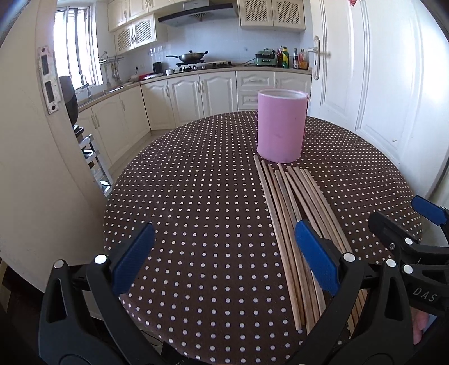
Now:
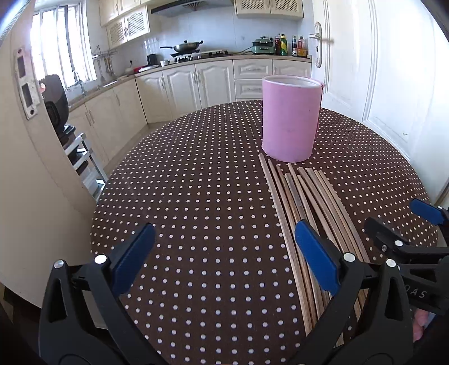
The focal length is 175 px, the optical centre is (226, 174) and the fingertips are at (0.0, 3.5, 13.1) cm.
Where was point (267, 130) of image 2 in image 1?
[260, 136]
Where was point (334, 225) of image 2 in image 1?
[320, 222]
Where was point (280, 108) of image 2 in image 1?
[271, 117]
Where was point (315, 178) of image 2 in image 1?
[301, 176]
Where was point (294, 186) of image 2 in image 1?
[282, 182]
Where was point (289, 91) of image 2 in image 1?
[279, 103]
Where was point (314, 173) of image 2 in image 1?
[300, 171]
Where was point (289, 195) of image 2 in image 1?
[278, 191]
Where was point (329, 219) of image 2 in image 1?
[315, 216]
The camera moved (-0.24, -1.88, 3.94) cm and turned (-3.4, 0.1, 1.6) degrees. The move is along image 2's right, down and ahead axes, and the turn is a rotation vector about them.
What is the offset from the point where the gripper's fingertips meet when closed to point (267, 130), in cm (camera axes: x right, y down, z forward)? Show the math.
Same point in image 1: (260, 136)
Lens distortion: small
Corrected for the turn = (260, 136) rotated by (3.4, -0.1, -1.6) degrees = (259, 124)
Disparity in x = 259 − 267 = -8 px, too small to triangulate
Estimated depth ≈ 22.2 cm
Right of the camera ≈ 5.3 cm
Down from the camera ≈ -5.8 cm
Offset = (right, down, depth) − fingertips = (5.3, -5.8, 22.2) − (0.0, 3.5, 13.1) = (5.3, -9.3, 9.1) cm
Between the fingers? no
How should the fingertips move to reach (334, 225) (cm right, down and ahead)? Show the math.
Same point in image 1: (320, 222)
Lens distortion: too large to triangulate
Estimated depth ≈ 13.7 cm
Right of the camera ≈ 10.2 cm
Down from the camera ≈ 4.9 cm
Offset = (right, down, depth) − fingertips = (10.2, 4.9, 13.7) − (0.0, 3.5, 13.1) = (10.2, 1.4, 0.6) cm
Between the fingers? no
